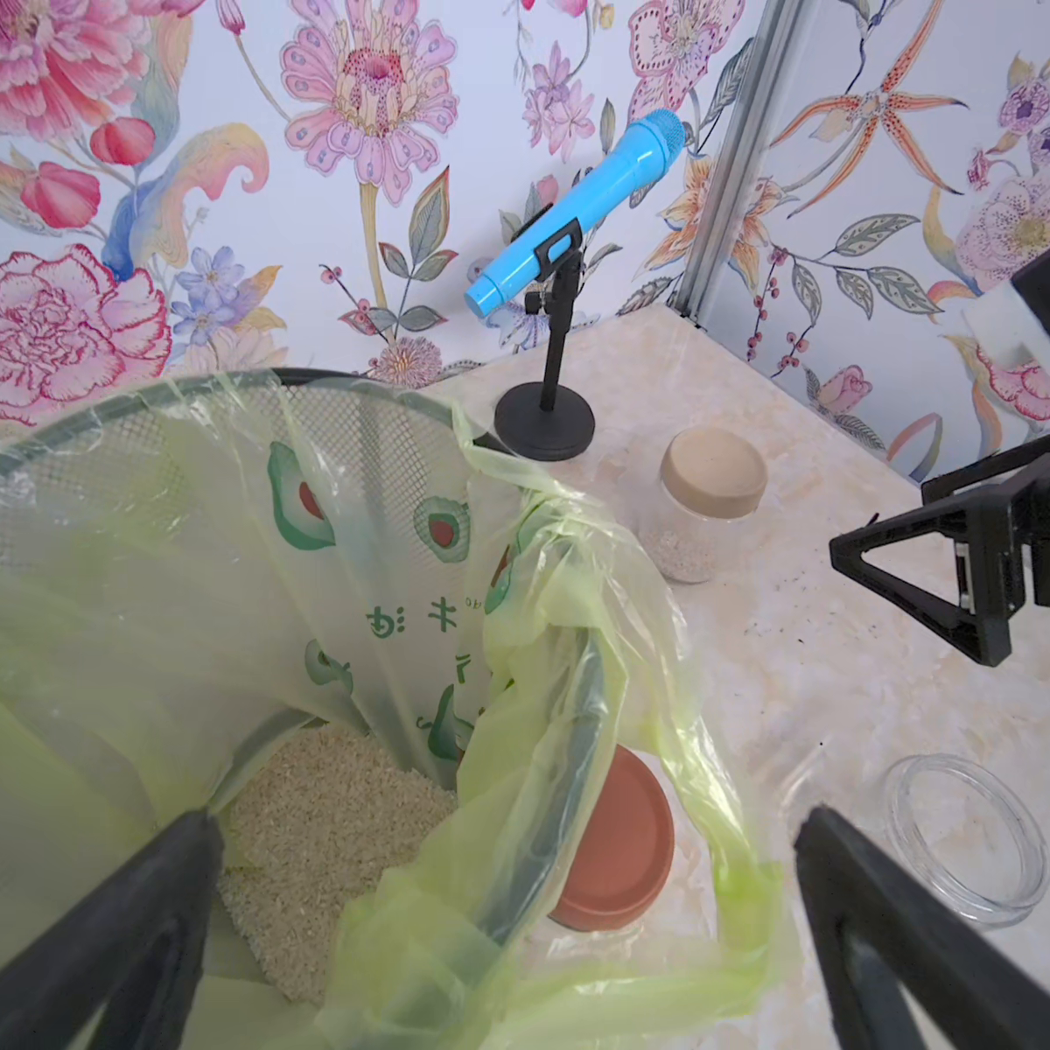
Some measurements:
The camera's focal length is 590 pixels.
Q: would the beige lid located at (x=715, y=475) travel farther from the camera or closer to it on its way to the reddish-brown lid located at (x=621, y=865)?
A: closer
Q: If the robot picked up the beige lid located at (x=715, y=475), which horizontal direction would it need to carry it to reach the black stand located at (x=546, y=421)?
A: left
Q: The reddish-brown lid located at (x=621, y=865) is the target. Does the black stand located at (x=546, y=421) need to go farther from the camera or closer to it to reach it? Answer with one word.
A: closer
